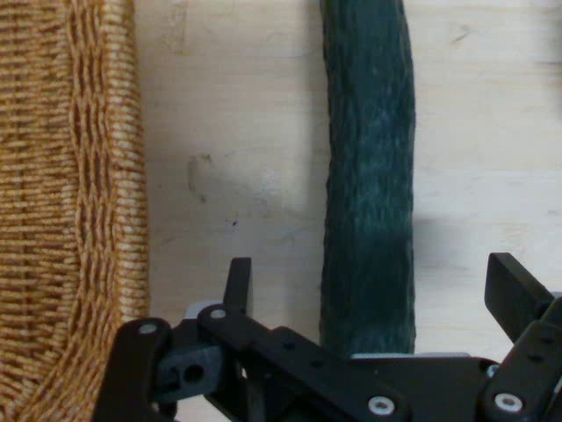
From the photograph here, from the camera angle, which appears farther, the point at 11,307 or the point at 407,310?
the point at 11,307

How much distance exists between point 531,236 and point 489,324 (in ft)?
0.14

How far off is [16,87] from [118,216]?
0.362 ft

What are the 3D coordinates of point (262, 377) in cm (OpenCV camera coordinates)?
(-0.4, 3.6, 11.5)

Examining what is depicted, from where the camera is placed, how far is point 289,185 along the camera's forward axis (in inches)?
9.46

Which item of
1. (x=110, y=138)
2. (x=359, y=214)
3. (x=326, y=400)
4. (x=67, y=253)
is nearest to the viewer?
(x=326, y=400)

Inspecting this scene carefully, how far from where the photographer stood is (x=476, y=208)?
0.785ft

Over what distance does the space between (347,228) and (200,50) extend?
106 millimetres

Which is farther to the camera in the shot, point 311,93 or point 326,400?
point 311,93

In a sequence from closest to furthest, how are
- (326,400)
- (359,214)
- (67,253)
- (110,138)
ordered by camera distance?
(326,400) → (110,138) → (359,214) → (67,253)

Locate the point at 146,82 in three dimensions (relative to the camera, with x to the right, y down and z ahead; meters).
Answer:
(-0.061, -0.058, 0.241)

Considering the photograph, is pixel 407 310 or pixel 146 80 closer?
pixel 407 310

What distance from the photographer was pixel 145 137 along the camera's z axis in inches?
9.48

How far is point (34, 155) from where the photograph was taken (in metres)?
0.23

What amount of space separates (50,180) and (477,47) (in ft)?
0.65

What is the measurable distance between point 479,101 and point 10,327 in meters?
0.23

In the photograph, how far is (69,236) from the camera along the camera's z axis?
0.23 meters

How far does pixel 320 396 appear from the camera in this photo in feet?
0.32

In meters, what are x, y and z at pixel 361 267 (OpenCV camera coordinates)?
(0.031, 0.022, 0.204)

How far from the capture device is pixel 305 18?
0.785 feet

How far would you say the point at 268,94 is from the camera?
0.787ft

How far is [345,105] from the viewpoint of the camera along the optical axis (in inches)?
8.29

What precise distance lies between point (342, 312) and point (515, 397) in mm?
113
